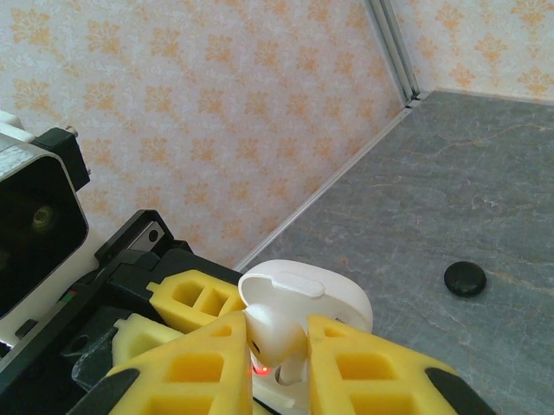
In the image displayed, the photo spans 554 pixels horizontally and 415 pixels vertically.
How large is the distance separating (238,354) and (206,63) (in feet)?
2.07

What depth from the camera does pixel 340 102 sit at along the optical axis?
772 millimetres

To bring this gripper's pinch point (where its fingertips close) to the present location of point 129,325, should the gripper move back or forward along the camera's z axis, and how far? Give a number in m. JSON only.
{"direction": "forward", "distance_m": 0.023}

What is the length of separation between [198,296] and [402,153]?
635 mm

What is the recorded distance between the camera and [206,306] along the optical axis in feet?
0.41

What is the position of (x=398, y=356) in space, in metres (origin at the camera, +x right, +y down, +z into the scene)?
(0.024, 0.031, 0.068)

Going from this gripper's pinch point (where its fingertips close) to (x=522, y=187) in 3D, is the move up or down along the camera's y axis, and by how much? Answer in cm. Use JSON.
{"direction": "up", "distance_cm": 6.1}

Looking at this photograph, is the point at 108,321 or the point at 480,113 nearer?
the point at 108,321

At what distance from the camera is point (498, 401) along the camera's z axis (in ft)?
1.16

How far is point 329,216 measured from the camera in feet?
2.23

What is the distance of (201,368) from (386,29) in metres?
0.81

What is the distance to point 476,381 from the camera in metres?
0.38

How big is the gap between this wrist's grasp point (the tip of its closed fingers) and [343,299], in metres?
0.02

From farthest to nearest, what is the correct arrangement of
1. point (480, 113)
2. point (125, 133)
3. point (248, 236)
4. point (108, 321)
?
point (248, 236), point (480, 113), point (125, 133), point (108, 321)

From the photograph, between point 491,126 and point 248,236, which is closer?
point 491,126

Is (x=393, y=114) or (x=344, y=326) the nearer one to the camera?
(x=344, y=326)

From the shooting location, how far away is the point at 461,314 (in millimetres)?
429

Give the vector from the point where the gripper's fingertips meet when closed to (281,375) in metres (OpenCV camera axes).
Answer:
(0.000, 0.014, 0.004)

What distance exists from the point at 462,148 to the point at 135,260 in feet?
2.03

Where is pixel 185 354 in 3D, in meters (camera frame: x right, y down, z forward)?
(-0.020, 0.031, 0.070)

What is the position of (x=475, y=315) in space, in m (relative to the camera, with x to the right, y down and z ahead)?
(0.244, 0.138, 0.419)

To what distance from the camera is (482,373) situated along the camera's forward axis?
37.6 cm

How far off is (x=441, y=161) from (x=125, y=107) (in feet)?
1.87

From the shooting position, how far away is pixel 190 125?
0.64 metres

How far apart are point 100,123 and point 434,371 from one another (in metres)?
0.64

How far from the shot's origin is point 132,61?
562mm

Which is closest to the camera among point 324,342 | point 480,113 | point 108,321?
point 324,342
